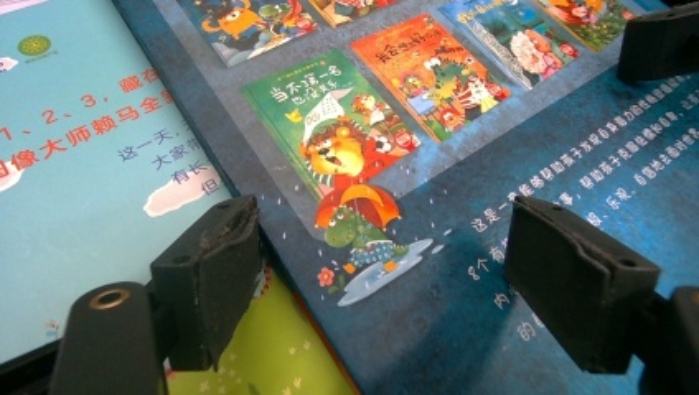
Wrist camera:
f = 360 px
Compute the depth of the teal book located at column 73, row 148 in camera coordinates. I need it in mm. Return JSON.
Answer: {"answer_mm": 130}
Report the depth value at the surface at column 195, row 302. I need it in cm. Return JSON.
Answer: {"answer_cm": 6.6}
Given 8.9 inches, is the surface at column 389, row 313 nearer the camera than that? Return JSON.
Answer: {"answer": true}
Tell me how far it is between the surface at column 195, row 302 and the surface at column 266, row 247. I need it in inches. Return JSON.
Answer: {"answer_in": 1.6}
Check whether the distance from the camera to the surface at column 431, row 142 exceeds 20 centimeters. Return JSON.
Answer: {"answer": false}
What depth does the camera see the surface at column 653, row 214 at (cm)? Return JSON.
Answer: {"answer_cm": 12.1}
